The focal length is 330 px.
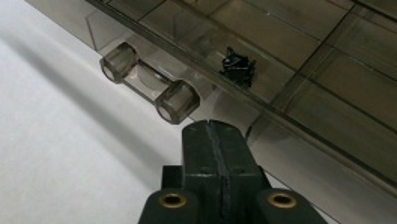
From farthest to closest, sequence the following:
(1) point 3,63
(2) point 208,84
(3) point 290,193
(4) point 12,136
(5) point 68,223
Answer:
(1) point 3,63 → (4) point 12,136 → (5) point 68,223 → (2) point 208,84 → (3) point 290,193

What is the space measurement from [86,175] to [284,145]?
0.094m

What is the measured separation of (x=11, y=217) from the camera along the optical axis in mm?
132

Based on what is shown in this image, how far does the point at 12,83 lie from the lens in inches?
6.72

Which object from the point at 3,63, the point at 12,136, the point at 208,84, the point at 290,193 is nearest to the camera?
the point at 290,193

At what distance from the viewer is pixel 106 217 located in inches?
5.27

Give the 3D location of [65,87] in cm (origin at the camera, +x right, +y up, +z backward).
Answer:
(-7.1, 1.3, -17.0)

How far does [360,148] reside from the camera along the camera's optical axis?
16.3 cm

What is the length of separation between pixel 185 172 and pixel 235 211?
0.015 metres

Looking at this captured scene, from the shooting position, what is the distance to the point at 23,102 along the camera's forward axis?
0.538 feet

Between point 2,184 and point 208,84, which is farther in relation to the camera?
point 2,184

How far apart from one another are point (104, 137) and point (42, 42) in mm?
77

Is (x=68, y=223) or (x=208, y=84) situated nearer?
(x=208, y=84)

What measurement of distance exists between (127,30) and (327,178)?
7.5cm

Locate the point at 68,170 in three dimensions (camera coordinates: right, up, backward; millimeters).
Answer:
(-59, -27, -144)

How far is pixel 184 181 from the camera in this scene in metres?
0.078

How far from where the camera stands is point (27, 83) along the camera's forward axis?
0.171 metres

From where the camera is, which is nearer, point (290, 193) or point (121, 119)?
point (290, 193)

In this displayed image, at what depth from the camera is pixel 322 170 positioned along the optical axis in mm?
84

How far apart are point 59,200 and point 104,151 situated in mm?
29

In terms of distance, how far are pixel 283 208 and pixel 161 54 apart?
57 millimetres

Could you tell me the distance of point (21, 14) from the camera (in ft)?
0.658

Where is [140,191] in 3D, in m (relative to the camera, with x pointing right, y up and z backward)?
(-0.025, -0.035, -0.141)
